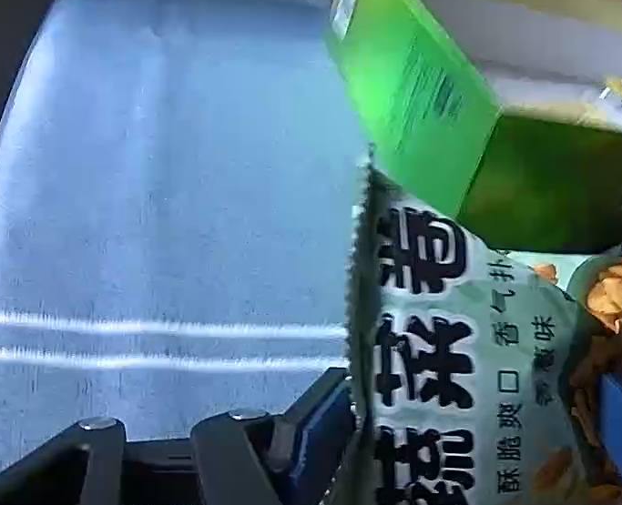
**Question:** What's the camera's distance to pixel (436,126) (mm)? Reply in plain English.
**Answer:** Around 248 millimeters.

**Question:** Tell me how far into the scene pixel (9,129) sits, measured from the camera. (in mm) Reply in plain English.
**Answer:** Maybe 256 millimeters.

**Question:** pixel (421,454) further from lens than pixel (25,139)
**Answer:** No.

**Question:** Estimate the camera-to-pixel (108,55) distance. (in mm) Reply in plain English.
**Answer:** Its depth is about 314 millimeters.

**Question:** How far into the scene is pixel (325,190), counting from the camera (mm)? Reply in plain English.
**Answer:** Approximately 268 millimeters.

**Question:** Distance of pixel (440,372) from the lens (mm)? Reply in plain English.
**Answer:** I'd say 126 millimeters.

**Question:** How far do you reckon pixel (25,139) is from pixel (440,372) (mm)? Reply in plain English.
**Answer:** I get 197 millimeters.

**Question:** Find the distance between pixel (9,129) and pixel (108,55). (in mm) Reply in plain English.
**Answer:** Around 77 millimeters.

